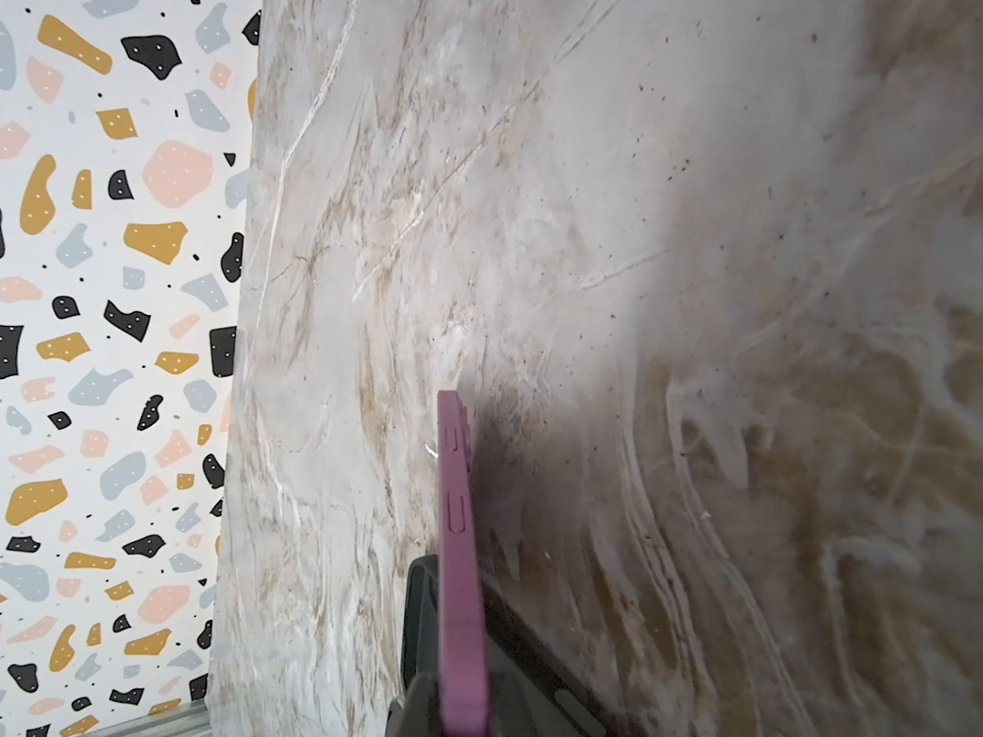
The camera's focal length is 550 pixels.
Question: What lateral offset do the fingertips have to make up to be aligned with the phone near (459, 528)?
Answer: right by 0.1 cm

Question: How far from the camera would you say the phone near (459, 528) is?
1: 24.8 cm
2: 109.1 cm
3: 52.0 cm
4: 11.8 cm
Answer: 4

Question: Up-down offset from the TCP line to the phone near (459, 528), per the wrist camera?
Answer: up by 1.1 cm

